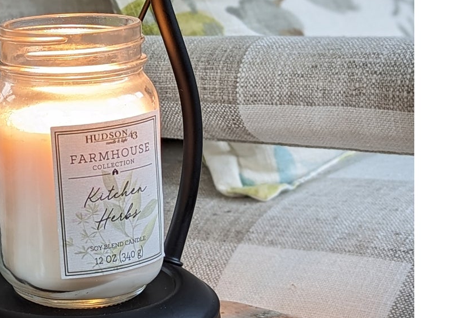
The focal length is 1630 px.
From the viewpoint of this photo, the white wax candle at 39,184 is 779 mm away.
